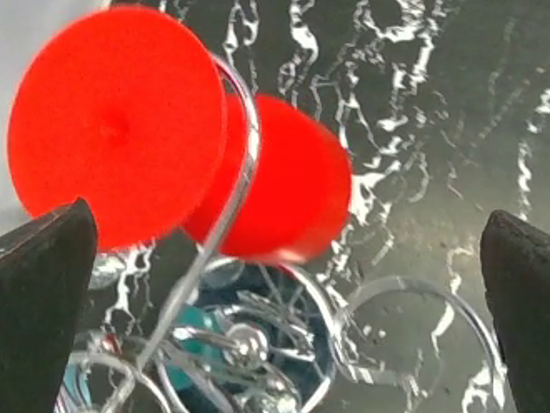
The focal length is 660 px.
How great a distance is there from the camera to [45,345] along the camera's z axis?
12.6 cm

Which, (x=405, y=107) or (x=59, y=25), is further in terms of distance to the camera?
(x=59, y=25)

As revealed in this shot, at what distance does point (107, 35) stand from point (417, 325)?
37.6 centimetres

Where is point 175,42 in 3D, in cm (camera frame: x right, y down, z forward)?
(-2.9, -4.9, 19.2)

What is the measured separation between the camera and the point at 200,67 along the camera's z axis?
18.8 centimetres

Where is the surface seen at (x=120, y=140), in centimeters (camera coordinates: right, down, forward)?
(-4.6, -2.0, 19.6)

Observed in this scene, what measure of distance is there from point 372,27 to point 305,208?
0.300m

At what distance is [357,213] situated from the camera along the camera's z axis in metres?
0.521

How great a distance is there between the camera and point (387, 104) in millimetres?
526

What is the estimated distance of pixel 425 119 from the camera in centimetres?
52.1

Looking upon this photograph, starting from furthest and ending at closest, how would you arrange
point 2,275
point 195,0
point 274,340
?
point 195,0 > point 274,340 > point 2,275

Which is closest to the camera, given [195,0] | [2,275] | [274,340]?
[2,275]

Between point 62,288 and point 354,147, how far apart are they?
0.411 meters

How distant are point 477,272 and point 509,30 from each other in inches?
7.79

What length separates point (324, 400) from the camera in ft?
1.644

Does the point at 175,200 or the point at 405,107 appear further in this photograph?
the point at 405,107

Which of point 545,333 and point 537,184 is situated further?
point 537,184

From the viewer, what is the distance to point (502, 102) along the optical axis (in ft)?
1.687

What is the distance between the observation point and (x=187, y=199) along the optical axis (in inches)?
7.25

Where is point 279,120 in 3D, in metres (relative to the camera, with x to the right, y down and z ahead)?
(0.002, -0.037, 0.277)

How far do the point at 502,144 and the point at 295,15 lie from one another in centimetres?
20.0

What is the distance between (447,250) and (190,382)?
21.9 cm

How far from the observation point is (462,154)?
0.515 m
